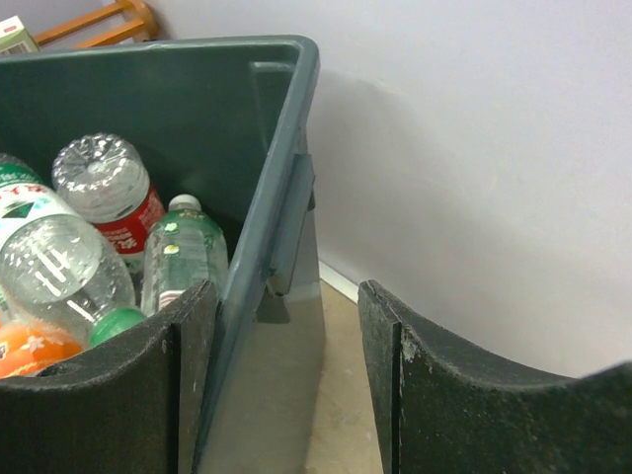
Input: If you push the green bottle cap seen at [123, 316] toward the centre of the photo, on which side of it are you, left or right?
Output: left
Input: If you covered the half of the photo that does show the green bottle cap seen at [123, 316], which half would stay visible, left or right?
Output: right
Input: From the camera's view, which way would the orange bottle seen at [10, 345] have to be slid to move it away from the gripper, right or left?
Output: left
